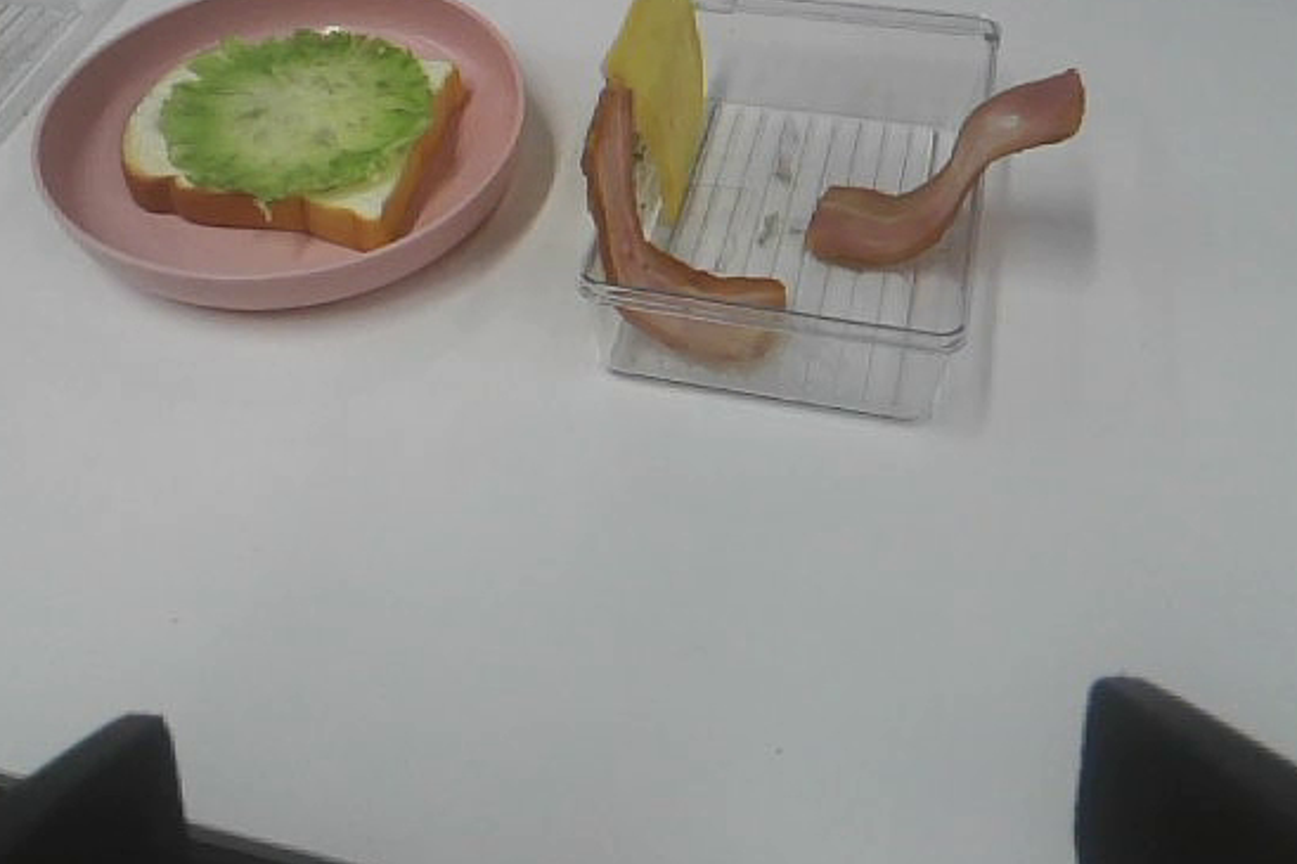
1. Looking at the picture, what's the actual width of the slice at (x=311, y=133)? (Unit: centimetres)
12.9 centimetres wide.
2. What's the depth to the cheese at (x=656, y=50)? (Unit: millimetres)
452 millimetres.
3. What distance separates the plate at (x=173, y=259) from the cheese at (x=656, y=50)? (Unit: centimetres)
Somewhere around 20.8 centimetres.
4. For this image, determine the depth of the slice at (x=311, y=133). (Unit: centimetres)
The depth is 47.8 centimetres.
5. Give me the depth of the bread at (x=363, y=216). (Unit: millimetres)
The bread at (x=363, y=216) sits about 462 millimetres away.
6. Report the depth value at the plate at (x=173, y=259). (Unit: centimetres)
It's roughly 47.7 centimetres from the lens.
